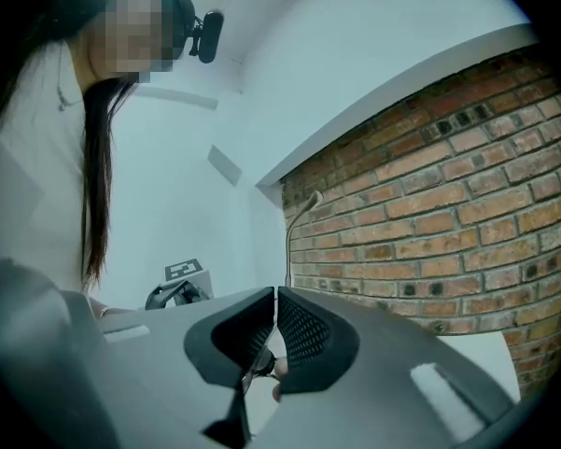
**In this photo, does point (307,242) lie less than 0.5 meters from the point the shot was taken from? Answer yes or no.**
No.

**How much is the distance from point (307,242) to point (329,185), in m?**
Roughly 0.277 meters.

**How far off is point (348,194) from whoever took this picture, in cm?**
Roughly 48.6 centimeters.

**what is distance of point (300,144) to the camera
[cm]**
Roughly 46.2 centimeters.

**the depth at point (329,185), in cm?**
Roughly 55.1 centimeters.

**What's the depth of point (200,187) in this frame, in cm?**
Roughly 62.9 centimeters.

